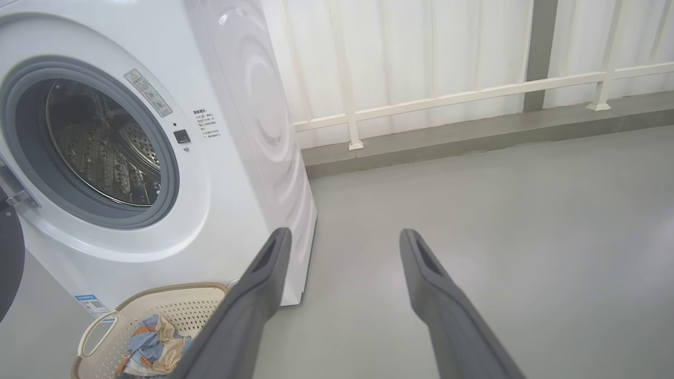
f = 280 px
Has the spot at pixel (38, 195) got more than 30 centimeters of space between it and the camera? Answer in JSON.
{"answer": true}
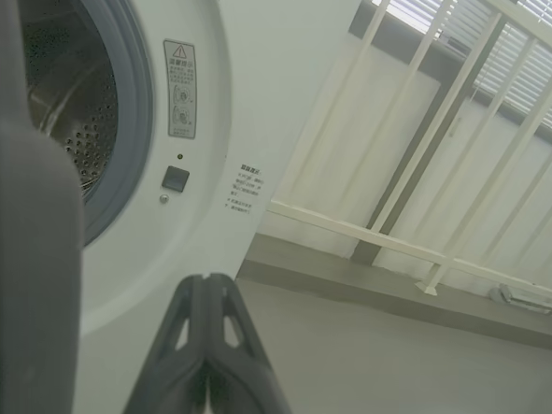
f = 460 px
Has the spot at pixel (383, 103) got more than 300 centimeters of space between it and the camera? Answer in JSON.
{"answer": false}
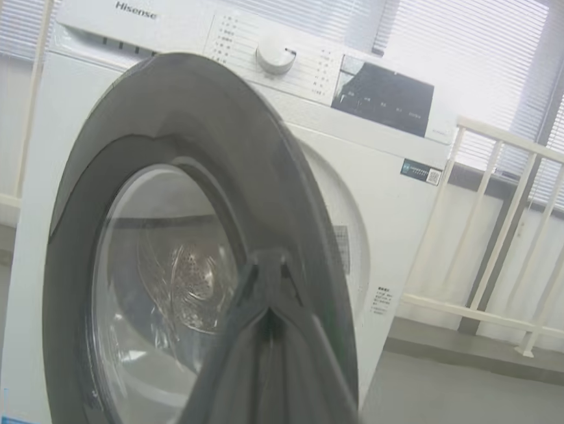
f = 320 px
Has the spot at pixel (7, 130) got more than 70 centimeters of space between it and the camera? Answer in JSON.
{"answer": true}
